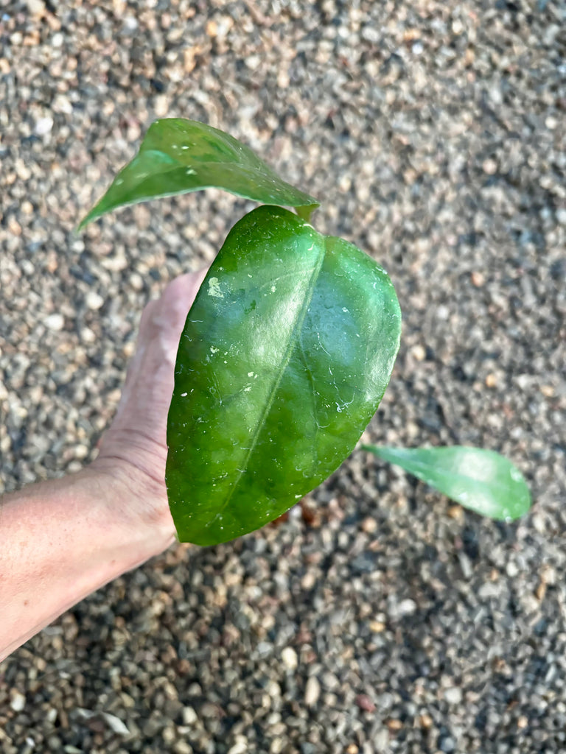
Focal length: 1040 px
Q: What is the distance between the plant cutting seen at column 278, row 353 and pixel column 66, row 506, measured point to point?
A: 17.9 centimeters
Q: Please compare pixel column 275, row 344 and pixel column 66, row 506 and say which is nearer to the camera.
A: Pixel column 275, row 344
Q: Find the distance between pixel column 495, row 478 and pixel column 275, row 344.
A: 27.1 centimeters
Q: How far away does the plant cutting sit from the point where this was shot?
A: 44.9 centimeters
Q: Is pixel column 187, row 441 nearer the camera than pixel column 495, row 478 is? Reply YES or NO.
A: YES
